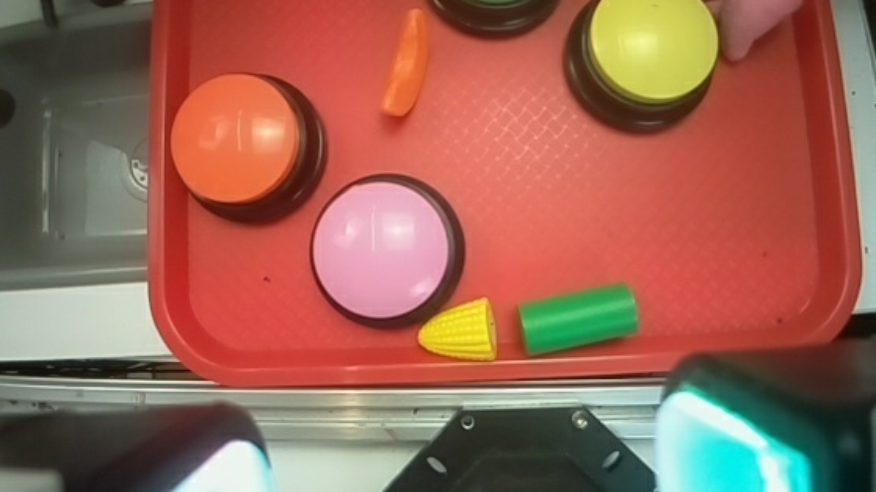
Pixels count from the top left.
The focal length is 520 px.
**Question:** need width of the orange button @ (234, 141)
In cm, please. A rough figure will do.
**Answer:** 7

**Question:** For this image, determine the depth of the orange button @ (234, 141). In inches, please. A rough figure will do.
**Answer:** 11

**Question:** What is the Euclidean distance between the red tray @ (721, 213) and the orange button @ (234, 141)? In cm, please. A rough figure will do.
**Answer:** 29

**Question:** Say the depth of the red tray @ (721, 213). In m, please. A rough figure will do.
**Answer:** 0.31

